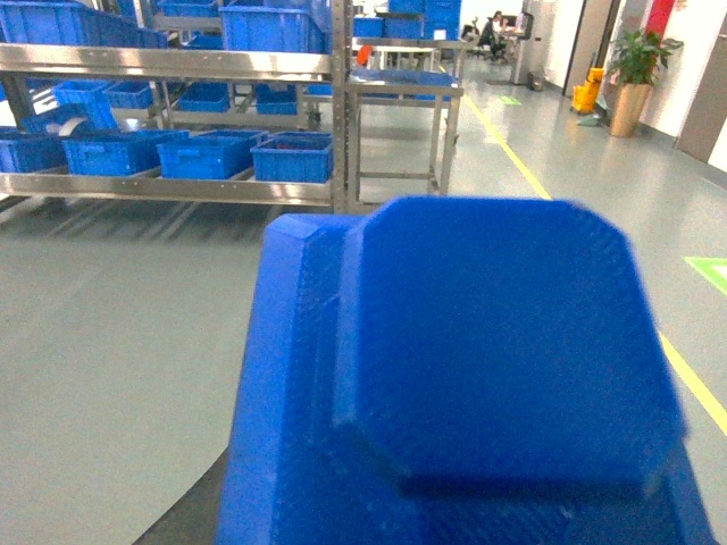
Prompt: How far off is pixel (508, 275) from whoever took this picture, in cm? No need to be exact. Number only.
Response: 6

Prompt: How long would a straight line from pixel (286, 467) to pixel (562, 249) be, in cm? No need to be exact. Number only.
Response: 5

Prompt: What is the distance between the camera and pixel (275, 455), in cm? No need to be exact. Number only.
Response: 6

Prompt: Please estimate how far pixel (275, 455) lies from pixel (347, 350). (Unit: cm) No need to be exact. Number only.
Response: 2

